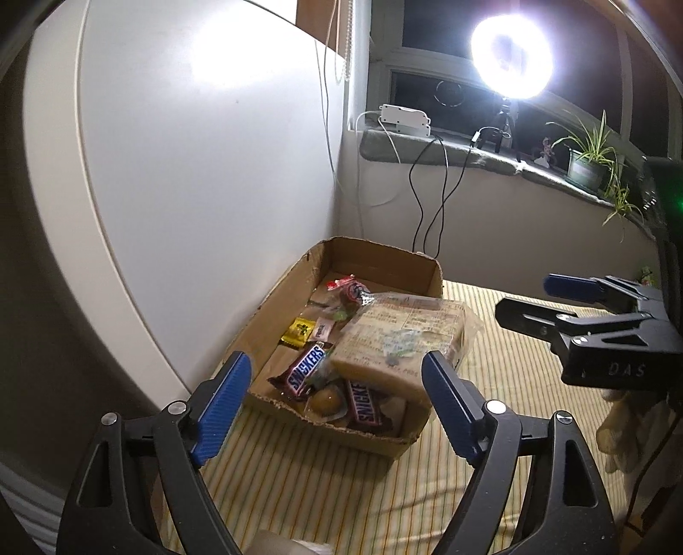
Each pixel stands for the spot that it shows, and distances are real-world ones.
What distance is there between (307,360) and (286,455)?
0.095 meters

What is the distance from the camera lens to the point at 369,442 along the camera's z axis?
0.164m

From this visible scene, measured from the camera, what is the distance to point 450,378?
0.088m

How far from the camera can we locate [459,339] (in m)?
0.188

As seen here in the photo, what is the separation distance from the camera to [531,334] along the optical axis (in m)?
0.110

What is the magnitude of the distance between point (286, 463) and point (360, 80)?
89.5 cm

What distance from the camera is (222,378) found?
0.089 meters

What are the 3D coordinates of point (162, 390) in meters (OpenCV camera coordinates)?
(-0.149, 0.092, 0.175)

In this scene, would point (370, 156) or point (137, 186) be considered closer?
point (137, 186)

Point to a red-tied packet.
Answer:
(351, 290)

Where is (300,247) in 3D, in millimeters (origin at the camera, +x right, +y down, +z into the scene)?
(-69, -68, 497)

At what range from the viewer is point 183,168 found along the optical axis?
0.558 ft

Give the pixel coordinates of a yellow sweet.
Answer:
[298,331]

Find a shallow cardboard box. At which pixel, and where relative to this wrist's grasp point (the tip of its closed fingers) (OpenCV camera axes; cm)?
(278, 295), offset (-6.3, -2.2, 14.9)

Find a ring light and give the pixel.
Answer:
[510,56]

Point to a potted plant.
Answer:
(591, 158)

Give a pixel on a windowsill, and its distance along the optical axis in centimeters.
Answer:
(448, 150), 54.5 centimeters

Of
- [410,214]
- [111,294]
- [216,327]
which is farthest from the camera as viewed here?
[410,214]

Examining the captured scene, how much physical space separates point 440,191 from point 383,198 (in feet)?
0.509

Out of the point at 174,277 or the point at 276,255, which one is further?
the point at 276,255

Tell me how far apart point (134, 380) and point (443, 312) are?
256 mm

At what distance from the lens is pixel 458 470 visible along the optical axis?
175mm

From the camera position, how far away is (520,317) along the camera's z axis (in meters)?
0.119
